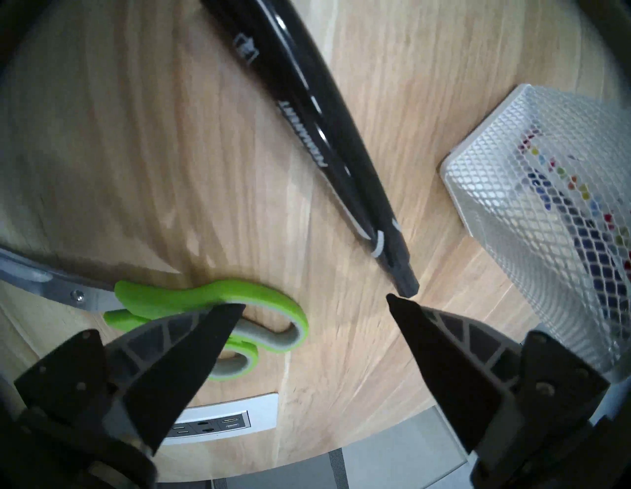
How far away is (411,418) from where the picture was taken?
210.4 centimetres

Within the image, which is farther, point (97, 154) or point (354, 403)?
point (354, 403)

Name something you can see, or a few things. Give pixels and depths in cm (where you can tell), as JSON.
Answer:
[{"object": "scissors", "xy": [205, 304]}, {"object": "black marker", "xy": [317, 112], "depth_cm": 6.5}]

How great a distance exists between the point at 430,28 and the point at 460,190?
68 millimetres

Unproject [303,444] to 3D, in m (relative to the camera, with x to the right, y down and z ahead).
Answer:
(-0.018, 0.397, 0.406)

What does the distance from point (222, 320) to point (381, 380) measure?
0.870ft

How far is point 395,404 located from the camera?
413 millimetres

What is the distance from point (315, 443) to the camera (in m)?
0.431

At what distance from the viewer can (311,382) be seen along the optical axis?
0.713ft

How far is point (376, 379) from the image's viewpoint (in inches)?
10.72

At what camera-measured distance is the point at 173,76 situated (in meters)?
0.062

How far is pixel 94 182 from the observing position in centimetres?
7.0

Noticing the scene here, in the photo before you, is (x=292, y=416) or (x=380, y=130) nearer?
(x=380, y=130)

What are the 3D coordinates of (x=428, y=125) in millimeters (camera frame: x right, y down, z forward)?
(50, -49, 98)

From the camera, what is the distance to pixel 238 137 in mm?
78

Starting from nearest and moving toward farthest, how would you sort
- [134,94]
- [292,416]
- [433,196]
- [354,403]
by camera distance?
[134,94] < [433,196] < [292,416] < [354,403]

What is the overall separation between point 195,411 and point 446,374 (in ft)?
0.711

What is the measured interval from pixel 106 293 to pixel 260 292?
7.0cm
